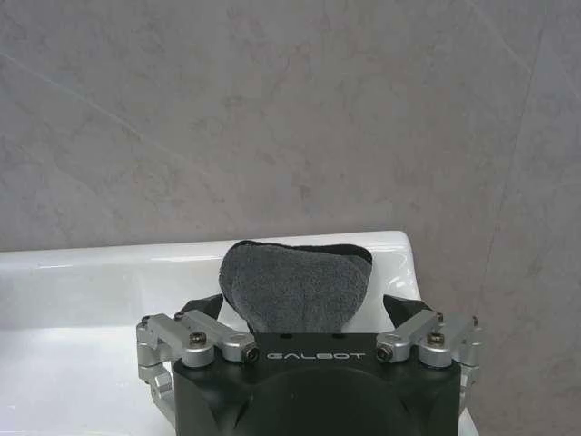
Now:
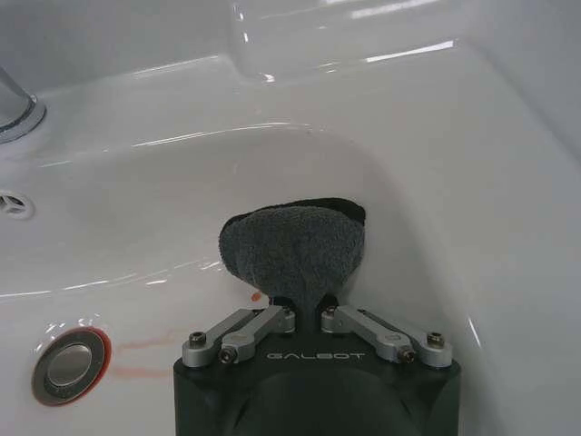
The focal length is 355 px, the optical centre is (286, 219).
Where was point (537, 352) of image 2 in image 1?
out of view
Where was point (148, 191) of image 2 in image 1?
out of view
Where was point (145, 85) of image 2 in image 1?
[57, 350]
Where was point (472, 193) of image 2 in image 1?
out of view
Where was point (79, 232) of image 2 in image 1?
out of view
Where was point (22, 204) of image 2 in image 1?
out of view
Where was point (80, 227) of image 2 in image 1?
out of view
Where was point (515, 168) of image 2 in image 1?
out of view
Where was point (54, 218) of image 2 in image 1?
out of view
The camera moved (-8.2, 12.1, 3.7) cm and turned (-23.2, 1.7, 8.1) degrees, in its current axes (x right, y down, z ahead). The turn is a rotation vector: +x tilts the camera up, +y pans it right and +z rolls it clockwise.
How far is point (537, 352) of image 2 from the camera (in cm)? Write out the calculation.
In image 1: out of view, so can't triangulate
Estimated depth: about 14.4 cm
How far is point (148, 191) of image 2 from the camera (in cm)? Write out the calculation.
In image 1: out of view, so can't triangulate
Estimated depth: about 26.4 cm
